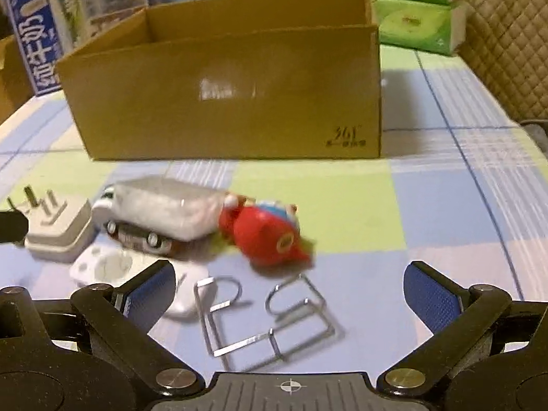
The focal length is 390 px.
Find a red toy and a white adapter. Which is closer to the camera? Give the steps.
Red toy: at (263, 229), depth ≈ 24.3 cm
White adapter: at (62, 229), depth ≈ 28.0 cm
Comparison: 24.3 < 28.0
Answer: red toy
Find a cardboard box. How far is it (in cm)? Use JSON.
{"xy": [275, 73], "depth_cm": 32.4}
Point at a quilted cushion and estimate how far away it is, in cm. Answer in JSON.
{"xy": [527, 45], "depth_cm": 68.0}
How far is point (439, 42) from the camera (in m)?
0.555
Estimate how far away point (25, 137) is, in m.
0.511
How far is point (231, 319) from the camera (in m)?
0.234
